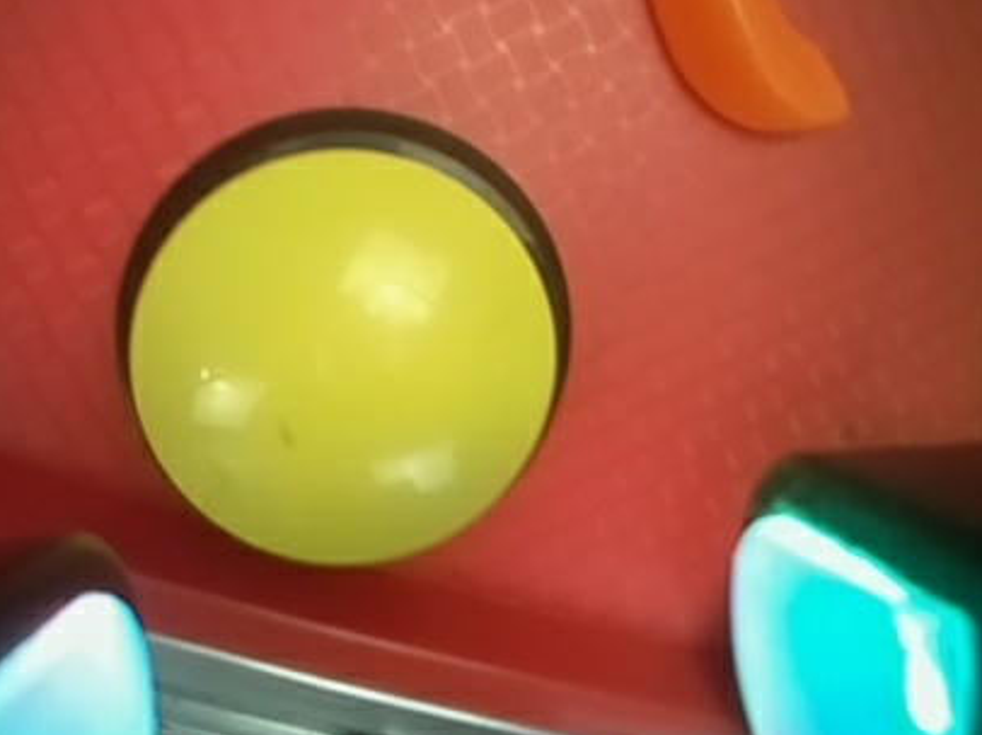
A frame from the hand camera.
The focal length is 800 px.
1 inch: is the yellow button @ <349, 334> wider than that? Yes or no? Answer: yes
